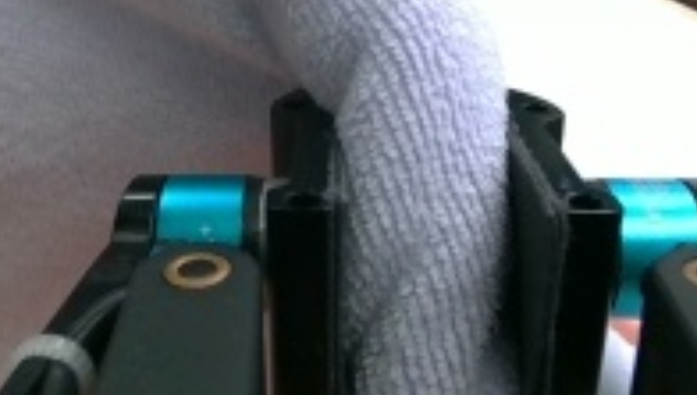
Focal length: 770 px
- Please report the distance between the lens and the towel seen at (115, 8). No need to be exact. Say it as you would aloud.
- ninety-seven millimetres
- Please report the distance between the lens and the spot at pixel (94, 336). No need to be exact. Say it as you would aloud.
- sixty-nine millimetres
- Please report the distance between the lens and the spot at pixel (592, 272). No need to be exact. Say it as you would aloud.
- seventy-seven millimetres
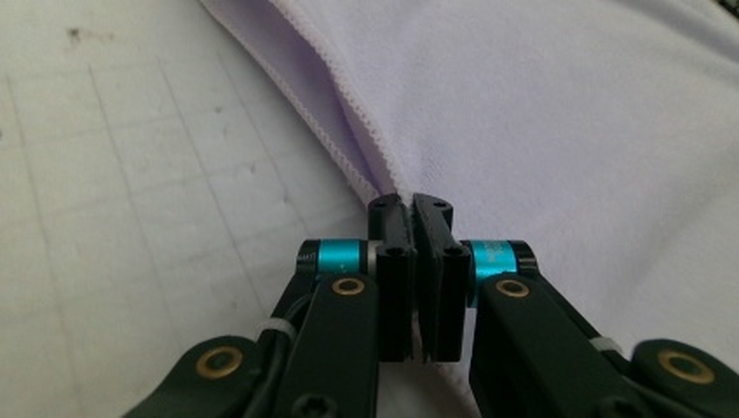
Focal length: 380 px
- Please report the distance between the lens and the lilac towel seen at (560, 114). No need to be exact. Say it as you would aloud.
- one hundred eighty-four millimetres
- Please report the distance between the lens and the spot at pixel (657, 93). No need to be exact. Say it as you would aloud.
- two hundred twenty-seven millimetres
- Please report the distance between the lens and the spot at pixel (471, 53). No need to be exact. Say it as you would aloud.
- one hundred eighty-four millimetres
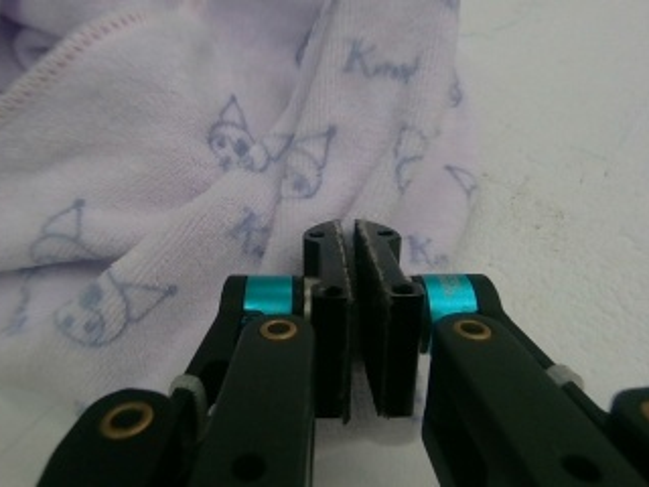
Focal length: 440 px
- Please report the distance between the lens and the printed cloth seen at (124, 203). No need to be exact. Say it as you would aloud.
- one hundred forty-one millimetres
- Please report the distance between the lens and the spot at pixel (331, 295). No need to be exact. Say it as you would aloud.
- eighty-three millimetres
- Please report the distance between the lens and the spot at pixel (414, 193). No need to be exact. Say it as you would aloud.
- one hundred sixty millimetres
